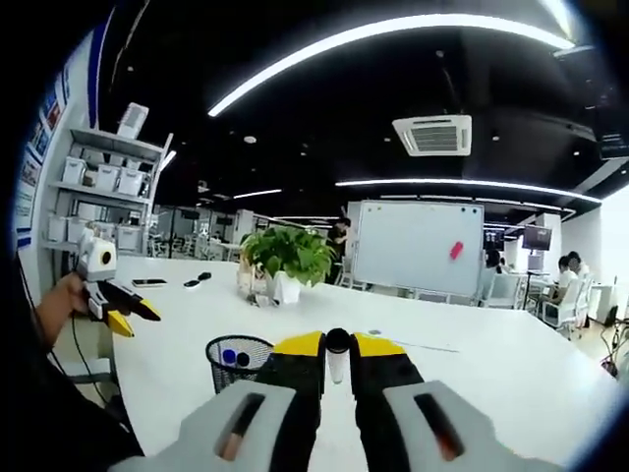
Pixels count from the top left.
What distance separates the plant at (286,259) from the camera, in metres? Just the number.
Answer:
0.728
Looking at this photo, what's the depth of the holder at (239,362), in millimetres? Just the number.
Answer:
169
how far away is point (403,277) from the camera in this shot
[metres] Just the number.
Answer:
1.342
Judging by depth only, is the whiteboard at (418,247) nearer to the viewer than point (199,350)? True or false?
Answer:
false
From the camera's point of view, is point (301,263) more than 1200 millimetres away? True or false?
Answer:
false
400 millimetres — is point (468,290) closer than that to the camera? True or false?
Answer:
false
